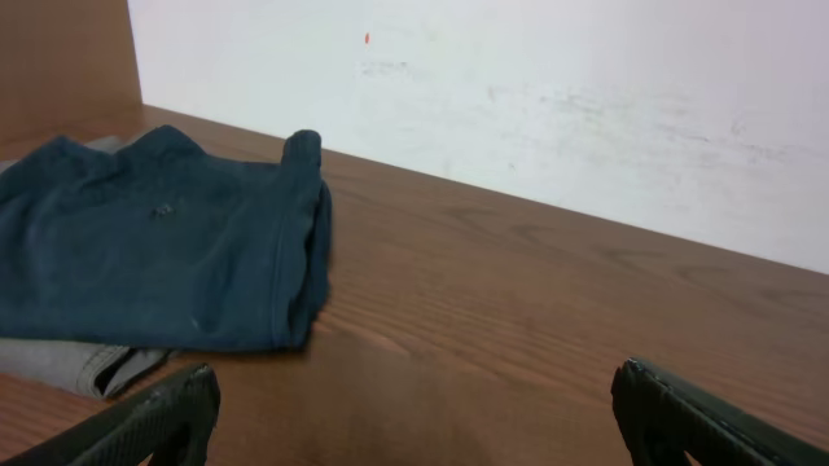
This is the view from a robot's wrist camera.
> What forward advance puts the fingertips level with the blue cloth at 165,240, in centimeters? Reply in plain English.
The along-axis distance from the fingertips to the blue cloth at 165,240 works out to 22.0 cm.
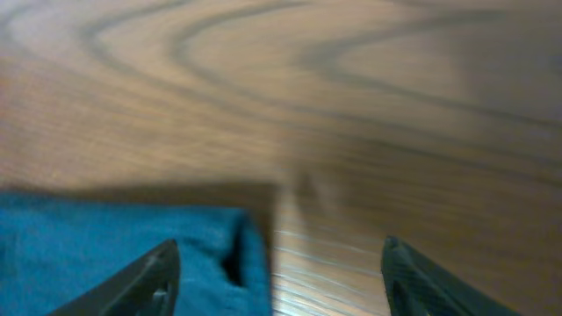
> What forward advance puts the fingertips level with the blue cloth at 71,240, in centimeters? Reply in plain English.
The along-axis distance from the fingertips to the blue cloth at 71,240 works out to 7.8 cm.
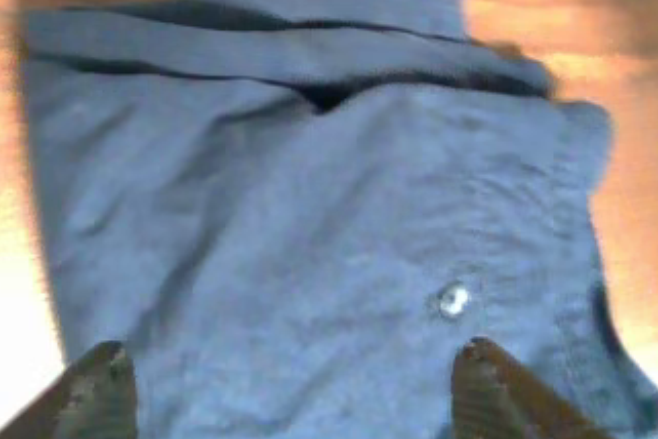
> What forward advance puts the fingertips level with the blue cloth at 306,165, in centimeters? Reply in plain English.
The along-axis distance from the fingertips to the blue cloth at 306,165 works out to 15.4 cm.
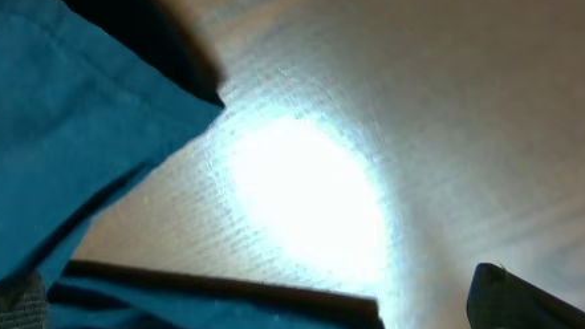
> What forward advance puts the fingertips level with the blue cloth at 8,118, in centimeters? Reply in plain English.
The along-axis distance from the fingertips to the blue cloth at 8,118 works out to 11.3 cm.
